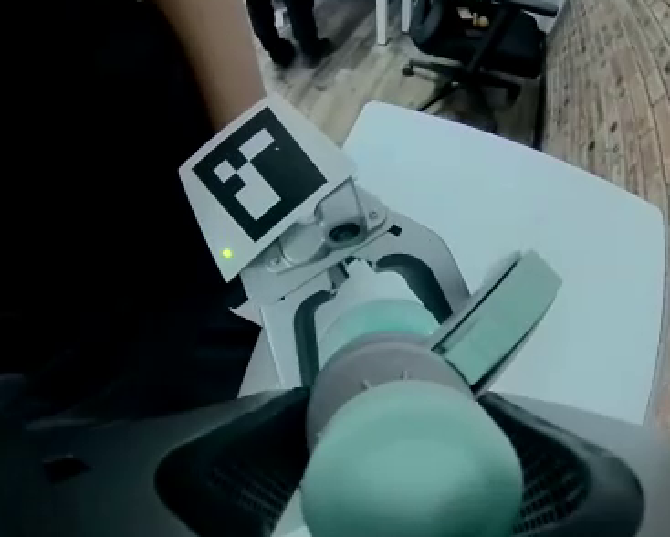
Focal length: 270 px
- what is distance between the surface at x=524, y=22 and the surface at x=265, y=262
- 1.533m
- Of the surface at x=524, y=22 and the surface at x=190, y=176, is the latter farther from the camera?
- no
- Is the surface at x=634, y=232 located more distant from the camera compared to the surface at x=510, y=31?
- no
